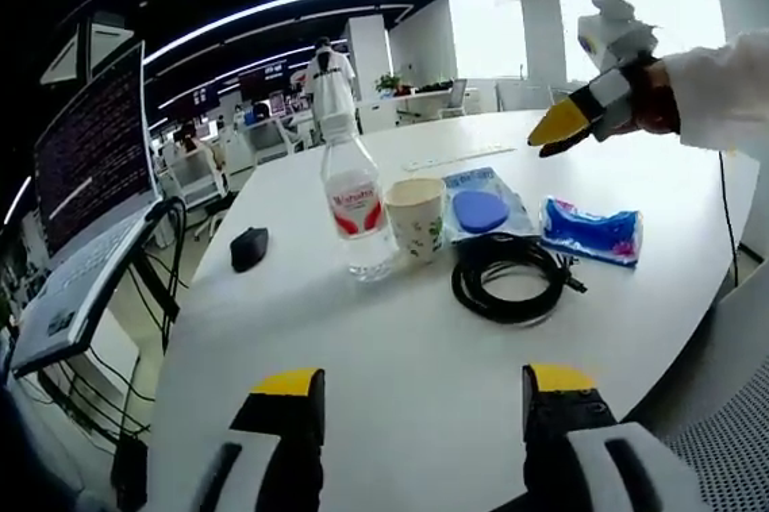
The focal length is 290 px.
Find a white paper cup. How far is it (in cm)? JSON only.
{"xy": [418, 233], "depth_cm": 29.5}
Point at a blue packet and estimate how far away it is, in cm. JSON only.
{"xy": [610, 239], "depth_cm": 30.0}
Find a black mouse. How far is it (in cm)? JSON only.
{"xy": [249, 246], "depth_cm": 36.0}
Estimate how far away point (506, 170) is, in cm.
55.1
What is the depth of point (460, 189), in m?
0.46
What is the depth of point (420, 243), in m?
0.30
